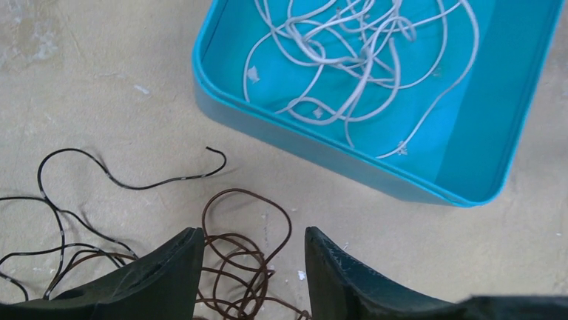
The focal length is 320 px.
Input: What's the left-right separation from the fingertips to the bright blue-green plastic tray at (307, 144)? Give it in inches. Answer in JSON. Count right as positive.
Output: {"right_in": 1.1}
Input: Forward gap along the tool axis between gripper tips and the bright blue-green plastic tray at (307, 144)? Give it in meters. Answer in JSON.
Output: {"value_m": 0.050}
